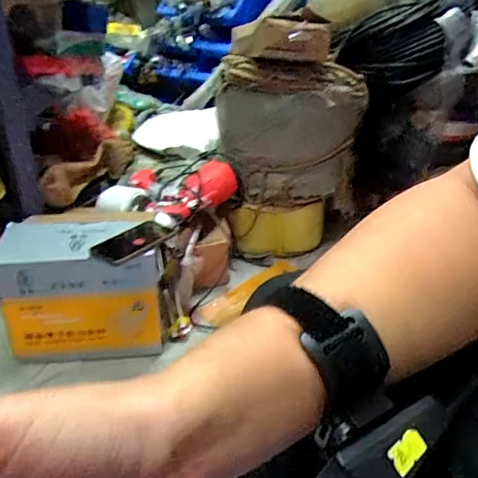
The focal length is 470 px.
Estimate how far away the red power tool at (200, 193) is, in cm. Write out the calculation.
Opposite edges: (165, 213), (234, 170)
Real span across the line of sight ≈ 20.7 cm
Apparent span = sqrt((234 - 165)^2 + (213 - 170)^2) = 81 px
Distance = focal length * real span / apparent span = 470 * 20.7 / 81 = 120.1 cm
